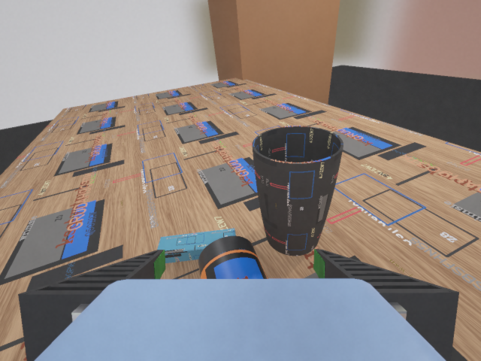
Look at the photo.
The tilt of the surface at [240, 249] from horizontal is 25°.
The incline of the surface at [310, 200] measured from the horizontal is 87°.
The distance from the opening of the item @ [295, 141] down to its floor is 112 mm.
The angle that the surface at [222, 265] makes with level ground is 15°.
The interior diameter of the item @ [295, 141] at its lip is 73 mm.
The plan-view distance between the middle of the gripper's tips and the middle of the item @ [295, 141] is 102 mm.
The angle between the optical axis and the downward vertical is 56°.
